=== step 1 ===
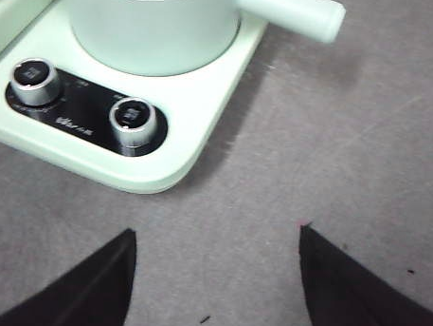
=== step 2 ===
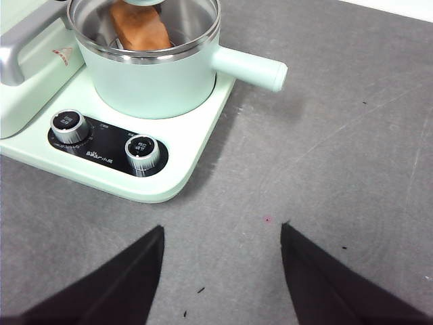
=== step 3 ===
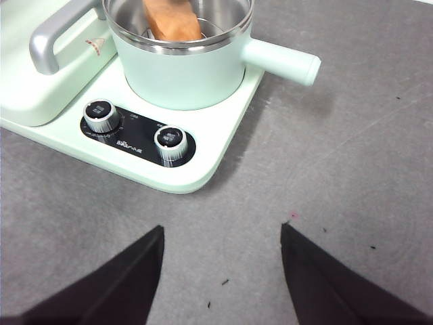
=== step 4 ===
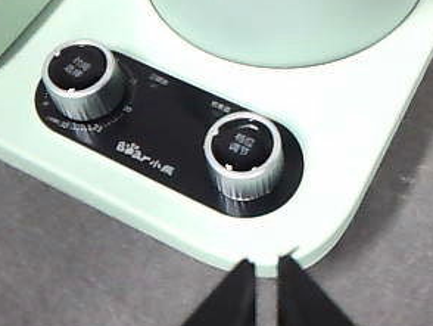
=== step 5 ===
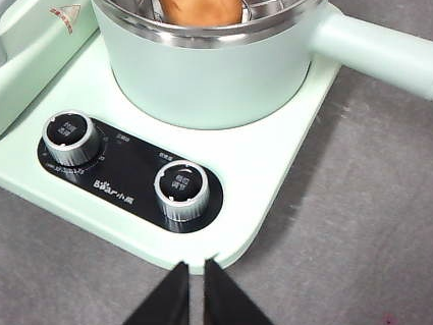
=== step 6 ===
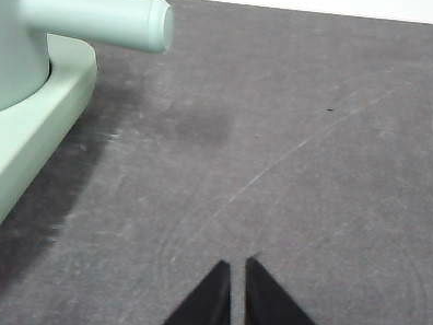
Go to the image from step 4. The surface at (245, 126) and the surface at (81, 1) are 4.9 inches apart.
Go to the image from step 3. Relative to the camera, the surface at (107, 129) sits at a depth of 13.1 inches.
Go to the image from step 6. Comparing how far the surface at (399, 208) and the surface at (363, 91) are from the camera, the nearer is the surface at (399, 208).
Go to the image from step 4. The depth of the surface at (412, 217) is 13.2 inches.
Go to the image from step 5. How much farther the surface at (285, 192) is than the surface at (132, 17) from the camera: 4.3 inches.
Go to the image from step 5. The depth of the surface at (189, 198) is 10.8 inches.
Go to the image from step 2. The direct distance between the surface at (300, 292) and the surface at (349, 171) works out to 13.4 inches.
